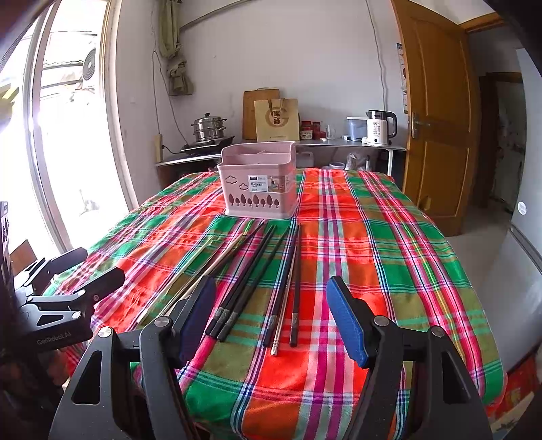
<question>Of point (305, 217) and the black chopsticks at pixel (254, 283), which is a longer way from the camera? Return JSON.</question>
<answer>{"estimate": "point (305, 217)"}</answer>
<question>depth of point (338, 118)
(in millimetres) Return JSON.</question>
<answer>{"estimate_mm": 1484}</answer>
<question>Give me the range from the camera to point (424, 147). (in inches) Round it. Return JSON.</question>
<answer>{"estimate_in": 42}</answer>
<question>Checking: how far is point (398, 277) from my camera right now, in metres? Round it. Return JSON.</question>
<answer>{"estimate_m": 0.24}</answer>
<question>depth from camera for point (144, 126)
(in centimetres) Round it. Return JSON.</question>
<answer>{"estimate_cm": 125}</answer>
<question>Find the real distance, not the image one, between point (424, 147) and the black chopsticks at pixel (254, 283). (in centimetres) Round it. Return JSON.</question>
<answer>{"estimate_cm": 148}</answer>
